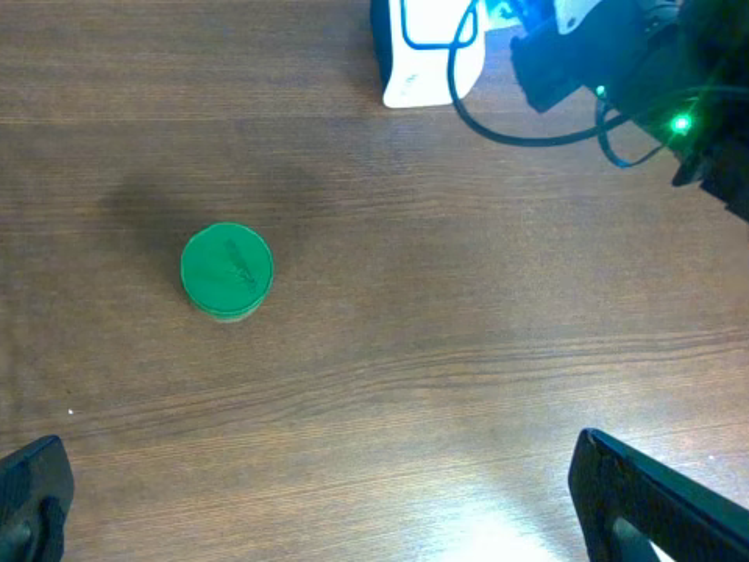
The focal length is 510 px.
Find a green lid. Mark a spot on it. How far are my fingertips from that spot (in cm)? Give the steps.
Where the fingertips would meet: pixel (319, 461), depth ≈ 9.5 cm
Green lid: pixel (227, 264), depth ≈ 36.3 cm
Forward = object depth - fingertip depth = 36.3 - 9.5 = 26.8 cm
Right of the fingertips ≈ -6.8 cm
Down from the fingertips ≈ -4.6 cm
Distance = sqrt(forward^2 + right^2 + down^2) = sqrt(26.8^2 + (-6.8)^2 + (-4.6)^2) = 28.0 cm
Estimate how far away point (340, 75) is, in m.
0.50
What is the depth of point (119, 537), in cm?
39.4
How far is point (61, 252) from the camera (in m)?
0.42
